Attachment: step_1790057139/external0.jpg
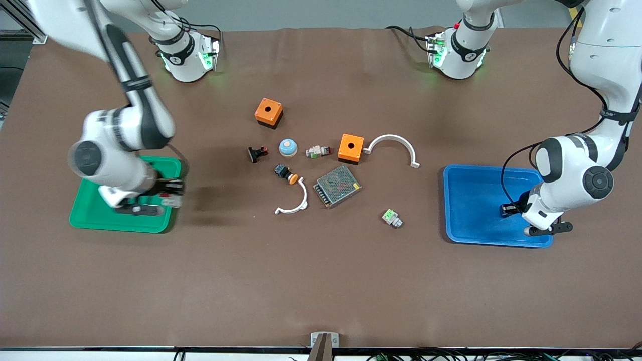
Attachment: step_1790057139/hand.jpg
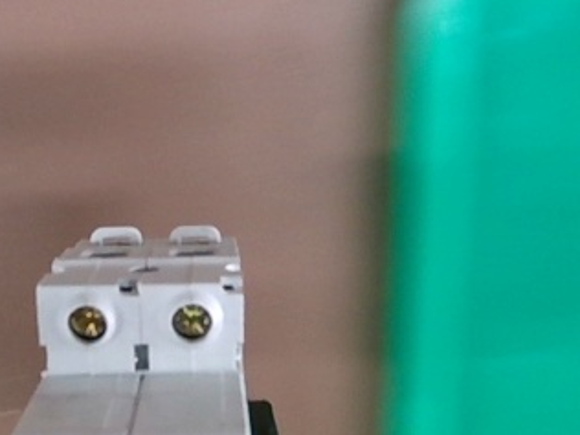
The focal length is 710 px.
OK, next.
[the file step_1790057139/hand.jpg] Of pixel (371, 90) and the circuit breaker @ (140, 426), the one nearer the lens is the circuit breaker @ (140, 426).
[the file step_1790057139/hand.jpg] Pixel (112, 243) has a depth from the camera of 15.6 cm.
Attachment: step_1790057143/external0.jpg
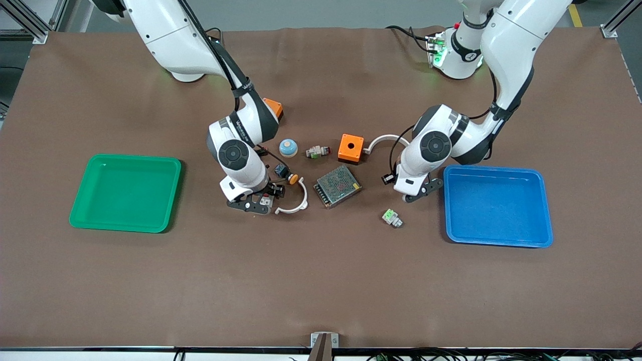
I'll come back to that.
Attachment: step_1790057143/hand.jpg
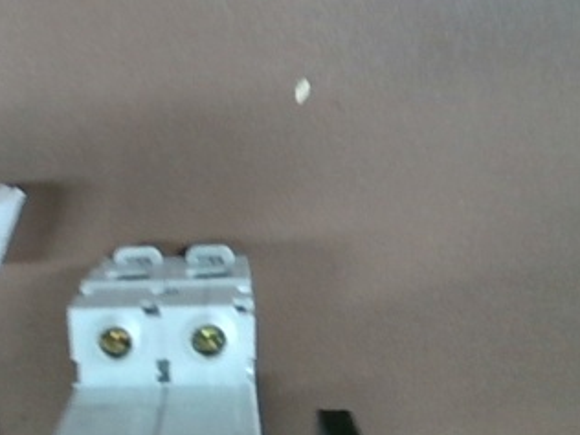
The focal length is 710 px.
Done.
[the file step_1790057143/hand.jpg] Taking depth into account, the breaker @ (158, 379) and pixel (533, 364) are 10.2 cm apart.
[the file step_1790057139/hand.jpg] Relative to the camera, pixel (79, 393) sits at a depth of 12.0 cm.
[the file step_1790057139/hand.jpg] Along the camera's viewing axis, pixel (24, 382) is 26.5 cm out.
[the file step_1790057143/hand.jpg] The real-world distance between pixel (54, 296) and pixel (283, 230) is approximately 6.0 cm.
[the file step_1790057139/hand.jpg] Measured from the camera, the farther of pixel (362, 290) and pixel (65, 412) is pixel (362, 290).
